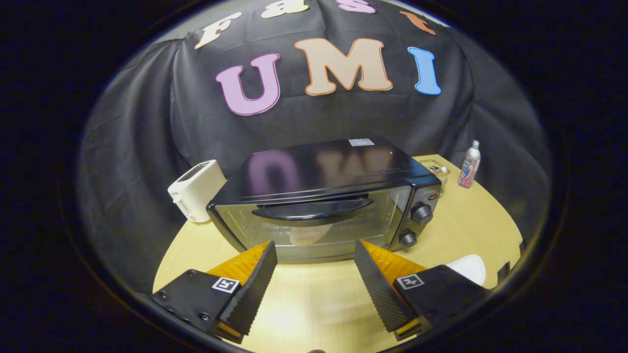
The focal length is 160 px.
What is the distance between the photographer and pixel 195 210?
0.387 meters

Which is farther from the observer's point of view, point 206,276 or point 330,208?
point 330,208

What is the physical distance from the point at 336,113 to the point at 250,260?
1.973ft

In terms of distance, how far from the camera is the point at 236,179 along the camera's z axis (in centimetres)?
24.8

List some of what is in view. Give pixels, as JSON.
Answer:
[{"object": "glass door", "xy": [353, 233]}]

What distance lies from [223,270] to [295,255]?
0.658 feet

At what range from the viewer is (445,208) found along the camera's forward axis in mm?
352

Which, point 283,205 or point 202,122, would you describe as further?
point 202,122

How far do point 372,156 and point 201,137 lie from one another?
745 millimetres

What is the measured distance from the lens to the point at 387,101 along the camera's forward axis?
0.520 m

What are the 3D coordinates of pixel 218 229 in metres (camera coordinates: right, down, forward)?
(-0.158, 0.085, 0.211)

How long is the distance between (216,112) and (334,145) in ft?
1.876

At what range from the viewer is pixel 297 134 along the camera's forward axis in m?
0.608

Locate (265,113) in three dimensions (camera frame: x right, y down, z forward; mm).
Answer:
(-202, -312, 548)

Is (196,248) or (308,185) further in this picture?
(196,248)

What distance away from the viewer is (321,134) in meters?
0.610

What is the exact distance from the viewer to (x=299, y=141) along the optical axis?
24.64 inches

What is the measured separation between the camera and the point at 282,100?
521 millimetres
